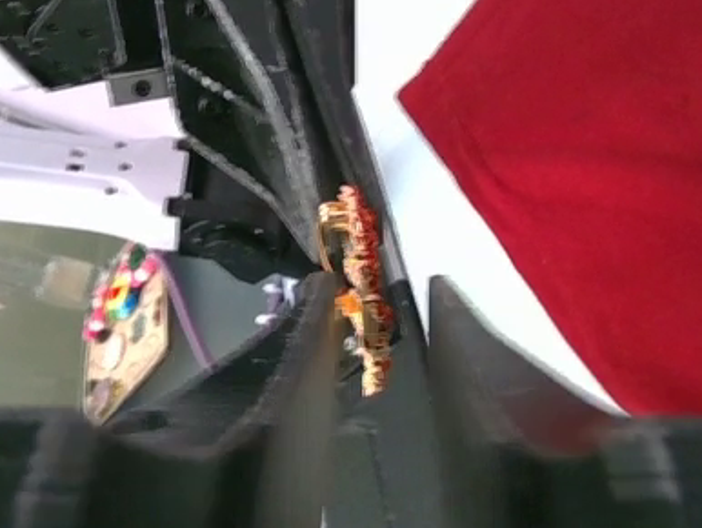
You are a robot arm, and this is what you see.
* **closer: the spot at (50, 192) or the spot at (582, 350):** the spot at (582, 350)
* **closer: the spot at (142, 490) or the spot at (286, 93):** the spot at (142, 490)
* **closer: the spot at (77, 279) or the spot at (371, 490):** the spot at (371, 490)
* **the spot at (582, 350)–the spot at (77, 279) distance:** 0.814 m
